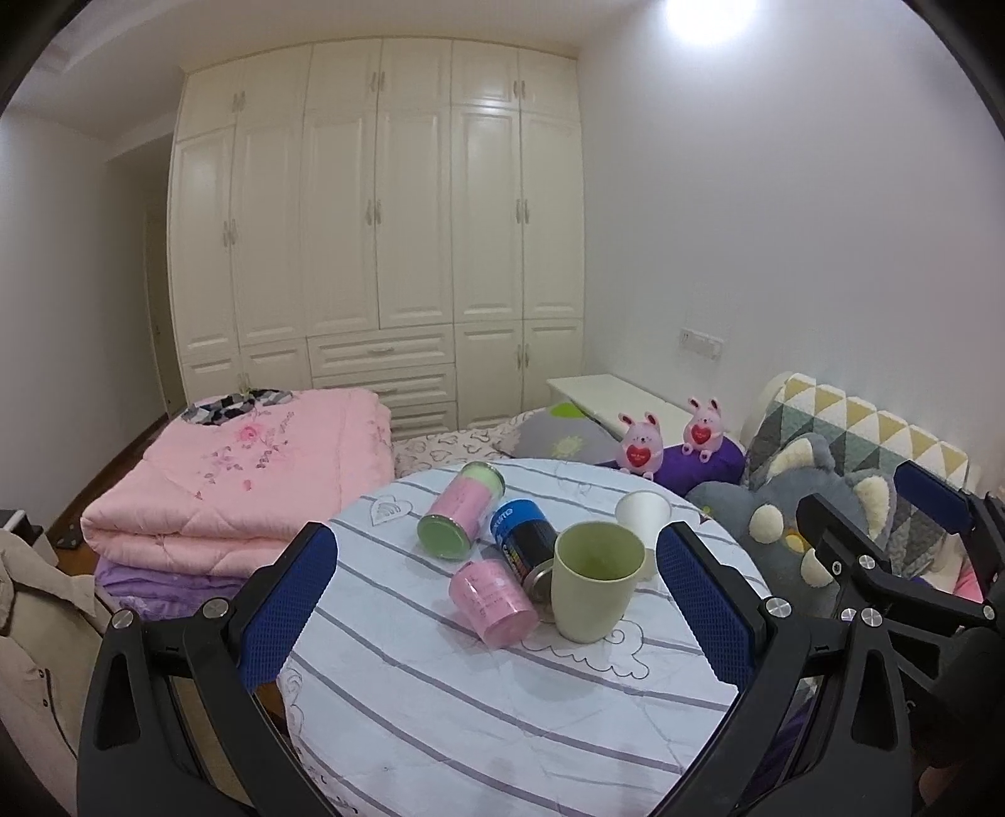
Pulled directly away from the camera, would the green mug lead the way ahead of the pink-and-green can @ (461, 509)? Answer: no
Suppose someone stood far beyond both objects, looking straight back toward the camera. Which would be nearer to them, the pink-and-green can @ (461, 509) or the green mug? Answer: the pink-and-green can
